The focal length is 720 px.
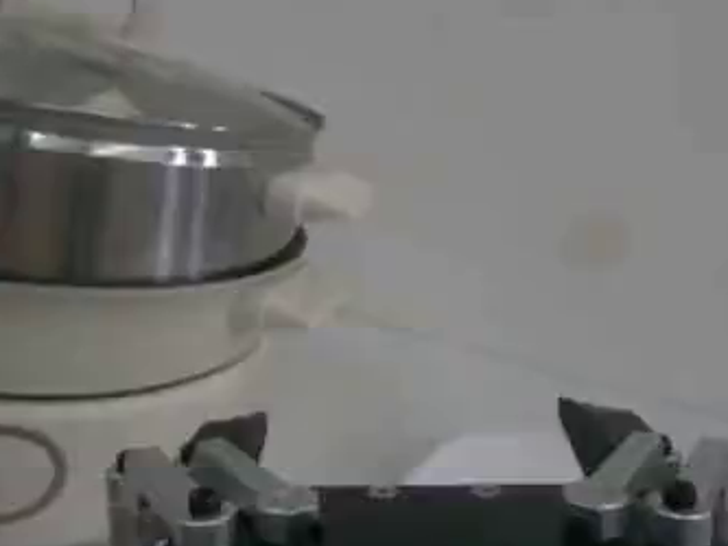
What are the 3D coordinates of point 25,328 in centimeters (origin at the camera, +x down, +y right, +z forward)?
(2.3, -14.3, 30.6)

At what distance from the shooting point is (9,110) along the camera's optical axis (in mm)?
276

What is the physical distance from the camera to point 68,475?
0.335 meters

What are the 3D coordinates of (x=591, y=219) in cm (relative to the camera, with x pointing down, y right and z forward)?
(-5.2, 22.2, 68.9)

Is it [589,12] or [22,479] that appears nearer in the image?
[22,479]

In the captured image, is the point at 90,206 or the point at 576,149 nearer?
the point at 90,206

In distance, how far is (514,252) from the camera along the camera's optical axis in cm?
71.2

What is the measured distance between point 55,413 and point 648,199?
0.555 m

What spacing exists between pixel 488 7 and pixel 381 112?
14.1cm

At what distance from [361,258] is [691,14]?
38.7cm

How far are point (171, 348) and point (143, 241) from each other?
0.195ft

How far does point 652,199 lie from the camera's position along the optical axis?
0.673 metres

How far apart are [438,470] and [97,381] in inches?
9.75

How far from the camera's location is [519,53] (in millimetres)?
659

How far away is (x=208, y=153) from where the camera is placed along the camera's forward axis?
1.037 feet

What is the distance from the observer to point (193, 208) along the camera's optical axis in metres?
0.322

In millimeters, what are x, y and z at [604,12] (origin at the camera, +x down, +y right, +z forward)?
(-238, 219, 634)

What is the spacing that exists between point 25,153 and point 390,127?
46.1 cm

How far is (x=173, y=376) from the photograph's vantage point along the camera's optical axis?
35.4cm

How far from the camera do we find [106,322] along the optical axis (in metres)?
0.318
